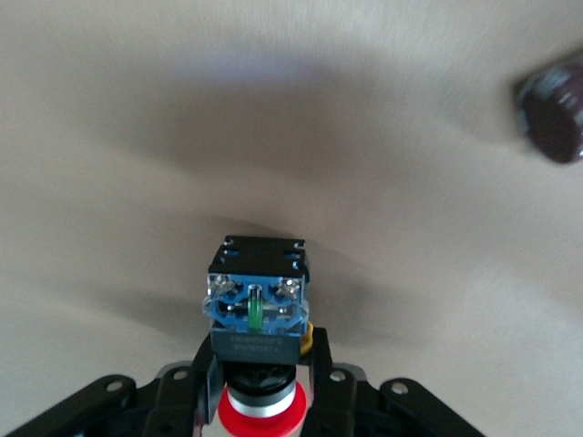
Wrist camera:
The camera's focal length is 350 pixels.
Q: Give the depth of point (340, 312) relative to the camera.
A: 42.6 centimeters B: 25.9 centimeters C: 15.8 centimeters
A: C: 15.8 centimeters
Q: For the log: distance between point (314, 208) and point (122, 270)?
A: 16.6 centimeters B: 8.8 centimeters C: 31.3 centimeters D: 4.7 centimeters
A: B: 8.8 centimeters
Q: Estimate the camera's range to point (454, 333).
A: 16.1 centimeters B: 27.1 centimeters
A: A: 16.1 centimeters
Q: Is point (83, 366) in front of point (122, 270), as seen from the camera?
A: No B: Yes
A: A: No
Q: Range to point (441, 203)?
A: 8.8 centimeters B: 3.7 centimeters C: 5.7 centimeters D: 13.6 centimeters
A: D: 13.6 centimeters
